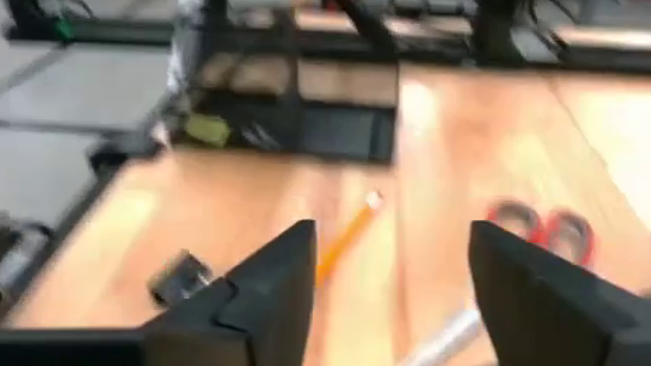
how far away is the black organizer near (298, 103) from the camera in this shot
The camera is separated from the black organizer near (298, 103) by 46cm.
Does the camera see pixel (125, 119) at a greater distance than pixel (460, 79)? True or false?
true
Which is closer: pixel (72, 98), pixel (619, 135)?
Comparing pixel (72, 98) and pixel (619, 135), the smaller distance from the camera belongs to pixel (619, 135).
